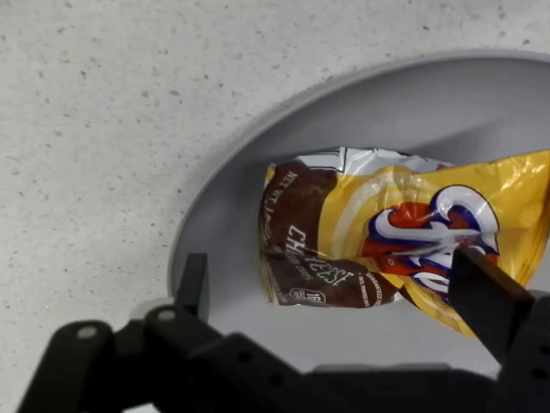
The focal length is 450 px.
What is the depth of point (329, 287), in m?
0.223
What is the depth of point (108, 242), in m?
0.245
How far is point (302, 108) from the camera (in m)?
0.194
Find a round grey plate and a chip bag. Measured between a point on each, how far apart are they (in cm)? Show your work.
Round grey plate: pixel (470, 107), depth ≈ 19.5 cm
Chip bag: pixel (371, 212), depth ≈ 18.6 cm
Offset in the image plane ≈ 6.4 cm
Depth offset = 19.5 − 18.6 = 0.9 cm
Distance = √(offset in the image plane² + depth offset²) = √(6.4² + 0.9²) = 6.5 cm
